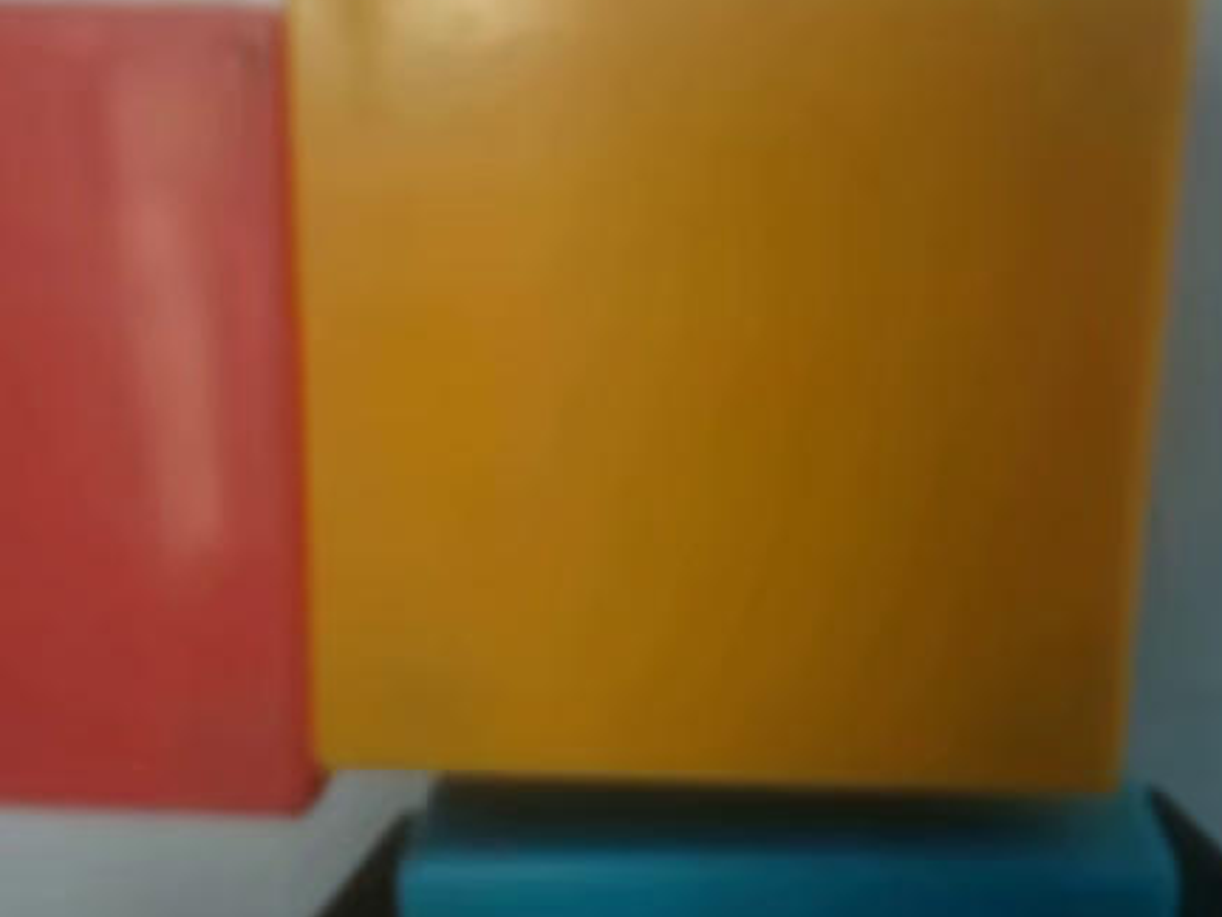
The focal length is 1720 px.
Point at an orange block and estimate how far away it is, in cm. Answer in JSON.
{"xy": [734, 275], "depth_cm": 8.0}
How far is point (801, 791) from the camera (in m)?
0.097
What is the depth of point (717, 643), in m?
0.085
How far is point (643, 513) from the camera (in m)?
0.084
